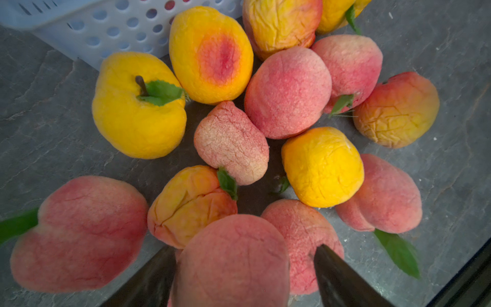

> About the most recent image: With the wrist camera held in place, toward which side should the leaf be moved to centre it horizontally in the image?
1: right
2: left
2
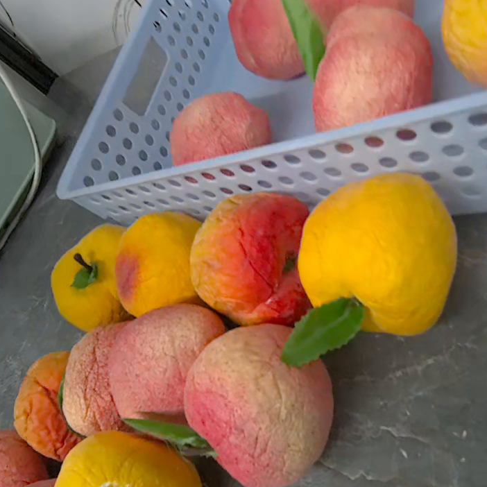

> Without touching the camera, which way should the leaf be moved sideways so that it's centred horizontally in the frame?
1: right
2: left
2
